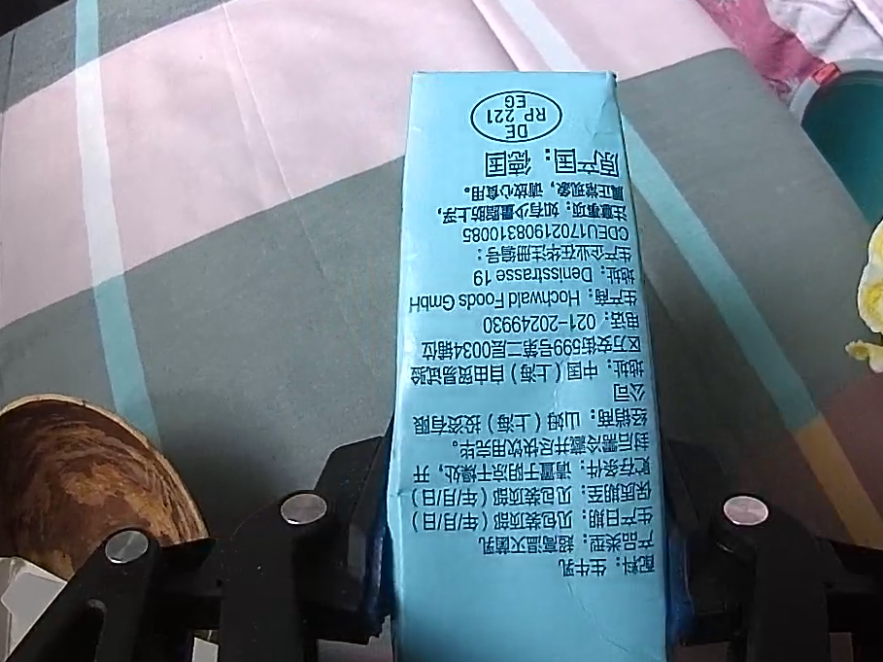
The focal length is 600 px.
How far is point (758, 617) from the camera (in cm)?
5.7
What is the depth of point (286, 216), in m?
0.208
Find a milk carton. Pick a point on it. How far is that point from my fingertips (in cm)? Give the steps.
Where the fingertips would meet: at (519, 408), depth ≈ 13.1 cm
Milk carton: at (527, 398), depth ≈ 8.1 cm
Forward = object depth - fingertip depth = 8.1 - 13.1 = -5.0 cm
Right of the fingertips ≈ 0.1 cm
Down from the fingertips ≈ -1.5 cm
Total distance = √(forward² + right² + down²) = √((-5.0)² + 0.1² + (-1.5)²) = 5.2 cm
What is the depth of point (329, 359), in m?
0.187
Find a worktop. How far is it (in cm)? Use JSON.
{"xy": [197, 164], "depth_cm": 21.6}
